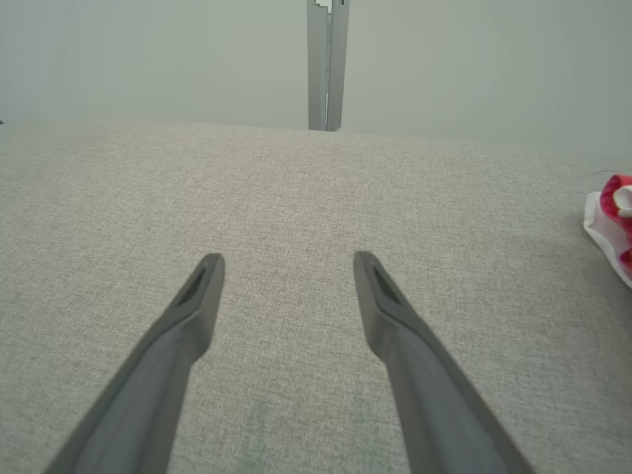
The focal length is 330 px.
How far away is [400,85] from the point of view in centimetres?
64.8

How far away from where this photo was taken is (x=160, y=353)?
6.7 cm

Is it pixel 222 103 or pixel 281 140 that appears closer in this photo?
pixel 281 140

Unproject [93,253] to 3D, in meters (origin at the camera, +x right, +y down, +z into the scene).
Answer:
(-0.162, 0.012, 0.218)

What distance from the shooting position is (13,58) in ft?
2.39

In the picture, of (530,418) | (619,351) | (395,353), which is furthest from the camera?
(619,351)

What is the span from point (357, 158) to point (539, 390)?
0.24 m

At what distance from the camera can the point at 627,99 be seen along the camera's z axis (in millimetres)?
594

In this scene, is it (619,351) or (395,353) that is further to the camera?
(619,351)

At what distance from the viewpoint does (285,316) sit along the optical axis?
0.611 feet

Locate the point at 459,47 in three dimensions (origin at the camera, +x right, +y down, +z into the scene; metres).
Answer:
(0.251, -0.333, 0.590)

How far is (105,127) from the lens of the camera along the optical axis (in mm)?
418

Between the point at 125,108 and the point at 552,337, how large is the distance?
0.93 meters

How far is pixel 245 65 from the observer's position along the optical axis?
2.156 feet

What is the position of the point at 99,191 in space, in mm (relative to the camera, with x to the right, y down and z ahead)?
(-201, -42, 278)

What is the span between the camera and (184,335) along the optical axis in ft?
0.24

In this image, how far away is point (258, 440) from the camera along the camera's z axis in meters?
0.14

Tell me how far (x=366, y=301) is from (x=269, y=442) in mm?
92

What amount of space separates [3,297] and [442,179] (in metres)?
0.35

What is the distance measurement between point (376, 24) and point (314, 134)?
337 mm

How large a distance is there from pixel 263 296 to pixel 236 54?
0.62 m

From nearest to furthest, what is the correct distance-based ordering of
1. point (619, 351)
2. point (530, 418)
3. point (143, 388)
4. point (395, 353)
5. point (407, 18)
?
point (143, 388)
point (395, 353)
point (530, 418)
point (619, 351)
point (407, 18)

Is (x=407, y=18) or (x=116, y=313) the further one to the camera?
(x=407, y=18)
